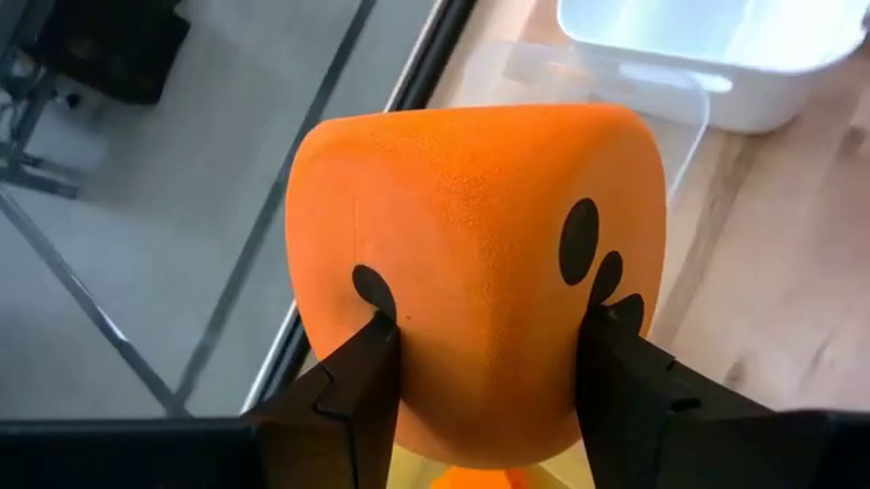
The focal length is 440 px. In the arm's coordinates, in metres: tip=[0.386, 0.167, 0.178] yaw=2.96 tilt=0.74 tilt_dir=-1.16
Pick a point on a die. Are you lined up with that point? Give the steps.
Die: at (476, 273)
Where the gripper would land if lowered straight down: (479, 325)
Gap right in the picture ≈ 0.013 m
Gap up in the picture ≈ 0.006 m
Picture right, in the arm's axes = (cos(yaw), sin(yaw)) = (cos(2.96), sin(2.96)) = (-0.984, 0.181)
Picture up, in the arm's axes = (-sin(yaw), cos(yaw)) = (-0.181, -0.984)
Move = gap right × picture right + gap up × picture up = 0.013 × (-0.984, 0.181) + 0.006 × (-0.181, -0.984) = (-0.014, -0.004) m
New position = tip + move = (0.386, 0.167) + (-0.014, -0.004) = (0.372, 0.163) m
Length of the move = √((-0.014)² + (-0.004)²) = 0.015 m
Lined up (within 0.02 m)? 0.015 < 0.02, so yes
